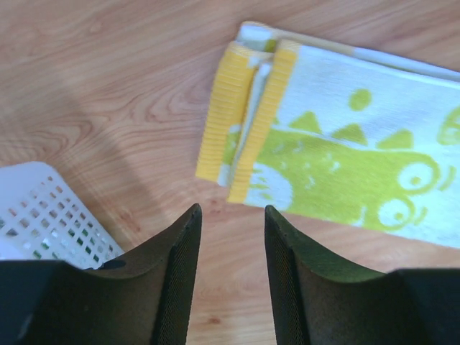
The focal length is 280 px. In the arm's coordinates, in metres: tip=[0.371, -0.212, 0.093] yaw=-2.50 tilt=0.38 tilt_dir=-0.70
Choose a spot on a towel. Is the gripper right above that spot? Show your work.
Towel: at (350, 141)
Where the gripper would land: (243, 154)
Offset right in the picture ≈ 0.077 m
Offset up in the picture ≈ 0.013 m
Picture right, in the arm's axes = (cos(yaw), sin(yaw)) = (cos(-2.50), sin(-2.50)) = (-0.801, -0.598)
Picture up, in the arm's axes = (-sin(yaw), cos(yaw)) = (0.598, -0.801)
Move = offset right × picture right + offset up × picture up = 0.077 × (-0.801, -0.598) + 0.013 × (0.598, -0.801) = (-0.054, -0.056) m
Goal = tip + move = (0.371, -0.212) + (-0.054, -0.056) = (0.317, -0.268) m
Distance to move = √((-0.054)² + (-0.056)²) = 0.078 m
Lined up (within 0.02 m)? 0.078 ≥ 0.02, so no
